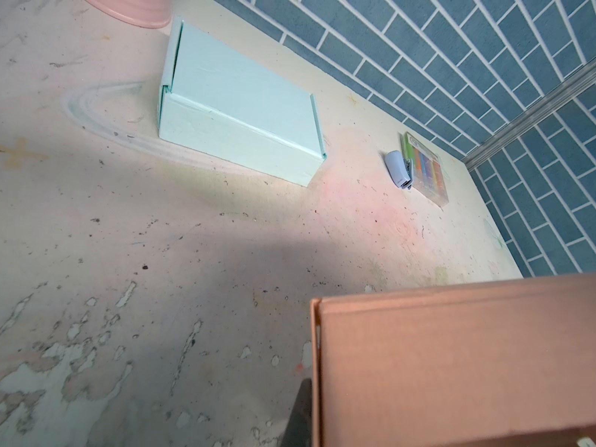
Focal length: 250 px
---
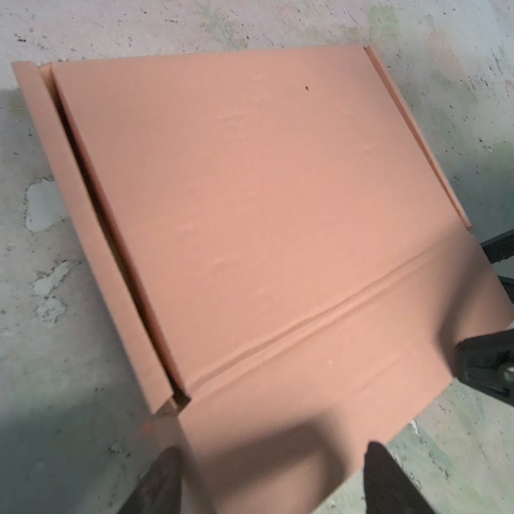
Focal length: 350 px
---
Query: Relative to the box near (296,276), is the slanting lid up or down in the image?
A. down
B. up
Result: B
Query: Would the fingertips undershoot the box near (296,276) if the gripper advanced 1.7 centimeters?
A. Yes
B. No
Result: A
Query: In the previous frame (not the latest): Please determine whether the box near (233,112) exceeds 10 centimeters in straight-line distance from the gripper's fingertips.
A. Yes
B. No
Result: A
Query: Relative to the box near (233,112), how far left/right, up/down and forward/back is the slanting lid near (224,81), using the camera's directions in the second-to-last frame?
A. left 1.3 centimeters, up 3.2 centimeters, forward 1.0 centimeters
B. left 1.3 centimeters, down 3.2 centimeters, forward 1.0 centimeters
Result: A
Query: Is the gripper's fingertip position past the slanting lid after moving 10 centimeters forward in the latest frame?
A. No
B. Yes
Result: B
